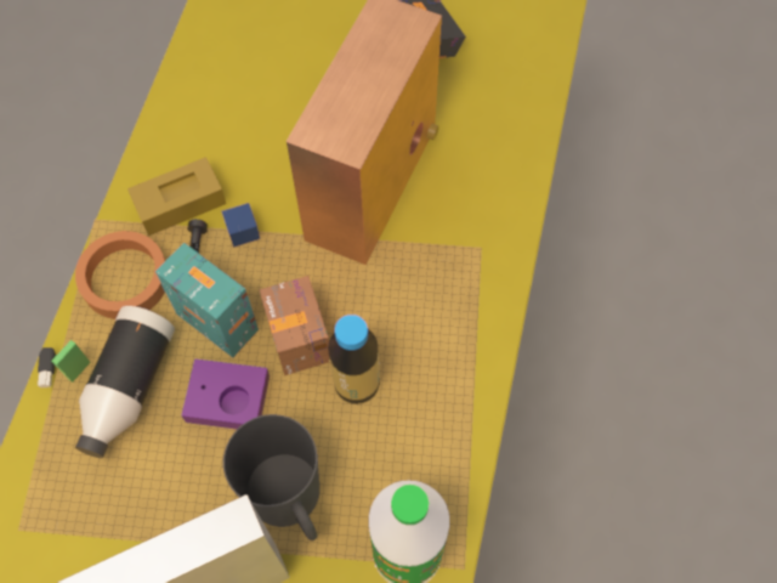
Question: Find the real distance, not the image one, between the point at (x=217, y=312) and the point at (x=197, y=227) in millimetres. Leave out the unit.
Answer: 178

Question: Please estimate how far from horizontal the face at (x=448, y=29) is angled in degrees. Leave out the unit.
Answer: 24

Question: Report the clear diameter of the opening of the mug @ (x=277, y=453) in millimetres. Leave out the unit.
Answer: 83

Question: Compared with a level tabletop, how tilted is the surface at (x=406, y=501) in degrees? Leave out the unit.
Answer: 0

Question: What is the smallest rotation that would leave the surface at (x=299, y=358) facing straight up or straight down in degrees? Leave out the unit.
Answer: 90

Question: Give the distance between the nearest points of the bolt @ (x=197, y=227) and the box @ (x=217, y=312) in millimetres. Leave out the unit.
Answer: 22

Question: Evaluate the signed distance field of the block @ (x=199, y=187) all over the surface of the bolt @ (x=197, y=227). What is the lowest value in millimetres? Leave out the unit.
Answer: 11

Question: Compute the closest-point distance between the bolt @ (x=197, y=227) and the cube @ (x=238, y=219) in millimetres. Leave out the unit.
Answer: 19

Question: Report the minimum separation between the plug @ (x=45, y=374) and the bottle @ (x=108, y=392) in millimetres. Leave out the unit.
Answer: 52

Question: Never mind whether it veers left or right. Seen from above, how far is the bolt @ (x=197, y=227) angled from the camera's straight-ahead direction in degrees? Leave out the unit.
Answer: 4

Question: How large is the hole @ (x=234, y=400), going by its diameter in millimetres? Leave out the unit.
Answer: 32

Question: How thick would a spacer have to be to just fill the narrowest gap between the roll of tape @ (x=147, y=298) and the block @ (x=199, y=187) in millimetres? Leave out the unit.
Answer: 10

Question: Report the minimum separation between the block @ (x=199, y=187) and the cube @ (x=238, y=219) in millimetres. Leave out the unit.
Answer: 25

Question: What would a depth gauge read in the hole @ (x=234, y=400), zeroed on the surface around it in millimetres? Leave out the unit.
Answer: 15

